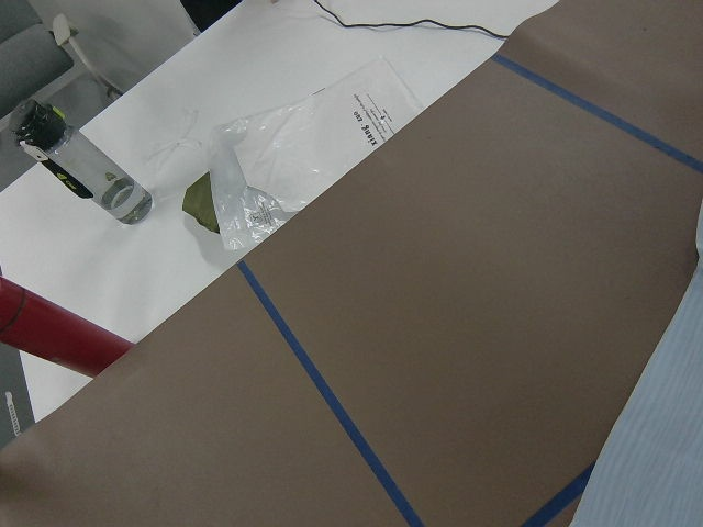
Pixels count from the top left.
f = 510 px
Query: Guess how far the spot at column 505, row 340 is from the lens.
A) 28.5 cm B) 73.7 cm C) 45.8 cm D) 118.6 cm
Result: C) 45.8 cm
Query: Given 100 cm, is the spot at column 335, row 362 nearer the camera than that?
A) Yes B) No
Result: A) Yes
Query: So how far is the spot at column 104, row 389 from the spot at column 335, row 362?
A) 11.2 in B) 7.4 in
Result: A) 11.2 in
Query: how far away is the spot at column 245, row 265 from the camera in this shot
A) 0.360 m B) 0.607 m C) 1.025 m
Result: B) 0.607 m
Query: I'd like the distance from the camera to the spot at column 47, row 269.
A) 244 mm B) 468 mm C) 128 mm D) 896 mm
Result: D) 896 mm
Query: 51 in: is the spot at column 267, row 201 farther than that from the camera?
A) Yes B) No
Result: B) No
